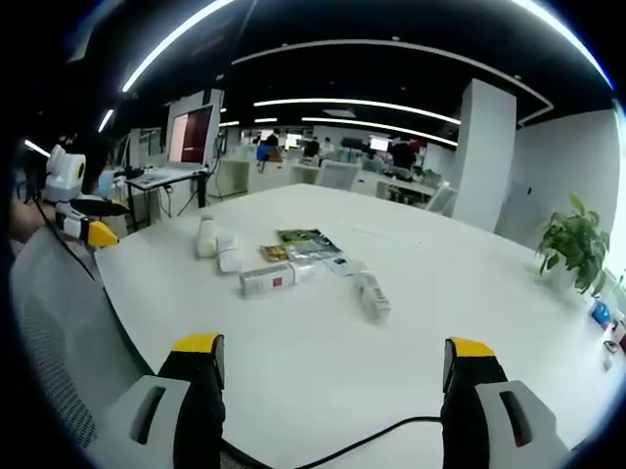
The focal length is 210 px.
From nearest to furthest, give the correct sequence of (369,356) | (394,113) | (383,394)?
(383,394)
(369,356)
(394,113)

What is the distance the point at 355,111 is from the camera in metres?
4.726

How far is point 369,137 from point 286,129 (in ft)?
7.565

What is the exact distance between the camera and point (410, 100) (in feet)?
11.665

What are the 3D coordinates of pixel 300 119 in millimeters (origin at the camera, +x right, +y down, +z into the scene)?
(-684, -3471, 5015)

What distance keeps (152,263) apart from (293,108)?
588.9 cm

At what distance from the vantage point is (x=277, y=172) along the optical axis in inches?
106.70

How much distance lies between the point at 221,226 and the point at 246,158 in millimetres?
3020

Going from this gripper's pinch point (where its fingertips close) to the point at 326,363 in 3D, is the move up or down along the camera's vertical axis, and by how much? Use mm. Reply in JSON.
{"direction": "down", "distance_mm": 78}

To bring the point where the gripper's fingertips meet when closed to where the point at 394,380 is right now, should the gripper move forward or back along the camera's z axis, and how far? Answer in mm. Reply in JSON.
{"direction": "forward", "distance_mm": 55}

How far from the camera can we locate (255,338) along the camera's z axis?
0.717ft

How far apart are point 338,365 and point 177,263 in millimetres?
339

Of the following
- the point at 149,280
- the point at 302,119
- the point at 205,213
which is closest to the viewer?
the point at 149,280

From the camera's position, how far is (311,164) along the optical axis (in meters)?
2.765

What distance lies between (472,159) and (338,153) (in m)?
3.491

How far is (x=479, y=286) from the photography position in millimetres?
377

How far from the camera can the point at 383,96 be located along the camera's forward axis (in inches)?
145.45

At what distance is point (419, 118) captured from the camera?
169.67 inches

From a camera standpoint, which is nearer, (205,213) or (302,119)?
(205,213)

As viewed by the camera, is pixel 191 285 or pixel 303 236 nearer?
pixel 191 285

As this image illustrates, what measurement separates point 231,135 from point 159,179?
5265 mm

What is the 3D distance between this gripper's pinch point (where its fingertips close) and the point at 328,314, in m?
0.155

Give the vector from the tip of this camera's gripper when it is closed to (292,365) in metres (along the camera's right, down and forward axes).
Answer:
(-0.046, 0.077, 0.065)

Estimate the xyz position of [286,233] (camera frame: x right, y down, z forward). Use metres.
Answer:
(-0.097, -0.025, 0.507)

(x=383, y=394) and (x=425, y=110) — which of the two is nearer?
(x=383, y=394)

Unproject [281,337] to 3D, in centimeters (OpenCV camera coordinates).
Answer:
(-5.3, 11.4, 22.7)

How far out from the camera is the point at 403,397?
16.1 centimetres
